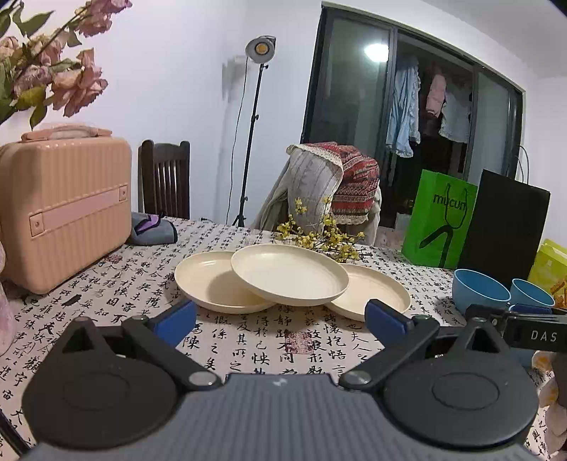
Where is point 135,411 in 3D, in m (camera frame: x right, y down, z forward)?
(-0.031, 0.038, 0.042)

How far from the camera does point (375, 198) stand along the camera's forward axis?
4.285ft

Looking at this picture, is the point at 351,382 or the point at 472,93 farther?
the point at 472,93

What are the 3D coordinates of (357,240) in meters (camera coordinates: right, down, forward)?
(0.420, 0.022, 1.418)

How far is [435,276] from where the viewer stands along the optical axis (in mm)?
663

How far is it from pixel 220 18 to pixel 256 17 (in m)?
0.675

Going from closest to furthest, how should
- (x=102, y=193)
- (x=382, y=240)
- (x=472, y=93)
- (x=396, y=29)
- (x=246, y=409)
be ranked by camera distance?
(x=246, y=409) < (x=102, y=193) < (x=396, y=29) < (x=472, y=93) < (x=382, y=240)

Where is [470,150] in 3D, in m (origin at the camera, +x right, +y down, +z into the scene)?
(1.900, -0.857, 2.068)

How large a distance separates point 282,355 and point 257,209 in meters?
1.739

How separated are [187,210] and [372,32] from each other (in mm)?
2202

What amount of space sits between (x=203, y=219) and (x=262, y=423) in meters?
1.843

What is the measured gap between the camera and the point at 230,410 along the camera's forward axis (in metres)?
0.048

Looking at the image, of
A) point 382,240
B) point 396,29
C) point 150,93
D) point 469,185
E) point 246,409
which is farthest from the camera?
point 382,240

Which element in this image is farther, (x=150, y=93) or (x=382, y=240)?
(x=382, y=240)

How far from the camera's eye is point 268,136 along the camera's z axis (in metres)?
1.890

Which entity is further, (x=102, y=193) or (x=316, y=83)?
(x=316, y=83)

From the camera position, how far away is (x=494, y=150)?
2.049m

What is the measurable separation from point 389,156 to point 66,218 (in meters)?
3.019

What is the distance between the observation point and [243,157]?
1869 millimetres

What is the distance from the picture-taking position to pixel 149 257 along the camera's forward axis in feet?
1.719

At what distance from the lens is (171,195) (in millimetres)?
1121

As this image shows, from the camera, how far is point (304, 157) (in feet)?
4.166

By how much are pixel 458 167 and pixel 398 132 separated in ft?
4.433
